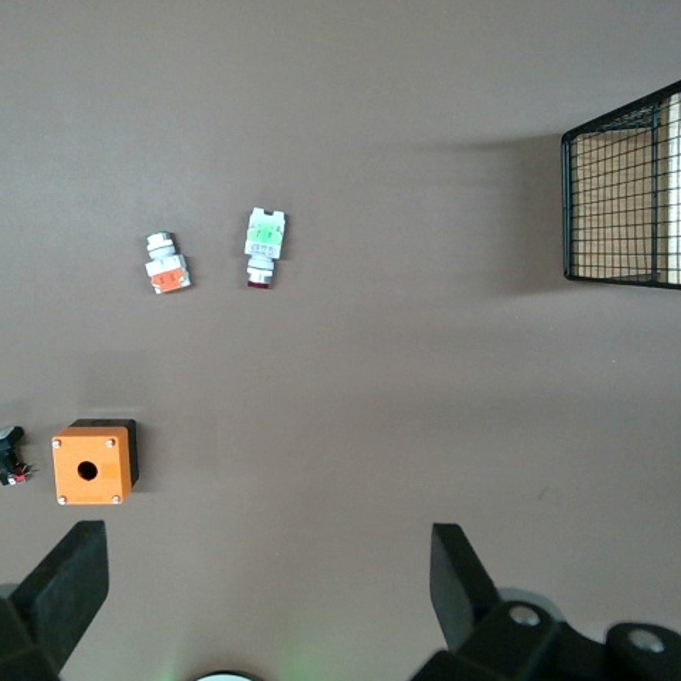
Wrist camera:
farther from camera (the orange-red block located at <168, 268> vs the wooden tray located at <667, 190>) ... The orange-red block.
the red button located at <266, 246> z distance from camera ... 58.0 centimetres.
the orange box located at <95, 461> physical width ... 8.6 centimetres.
